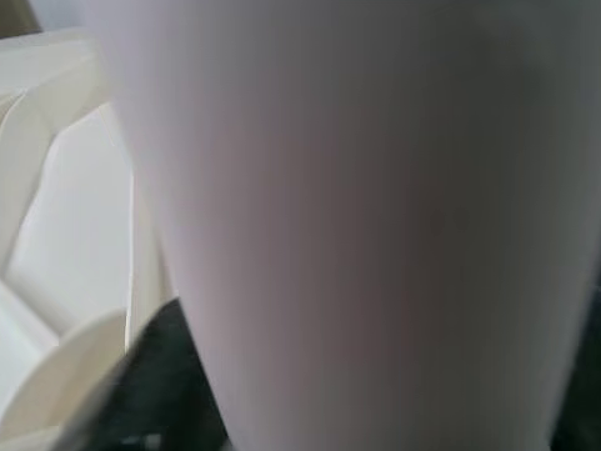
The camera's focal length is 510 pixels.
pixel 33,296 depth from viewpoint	20.1 cm
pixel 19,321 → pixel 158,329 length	15.1 cm
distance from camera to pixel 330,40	4.4 cm
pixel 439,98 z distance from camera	4.4 cm
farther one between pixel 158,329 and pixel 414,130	pixel 158,329
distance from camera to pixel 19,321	19.2 cm
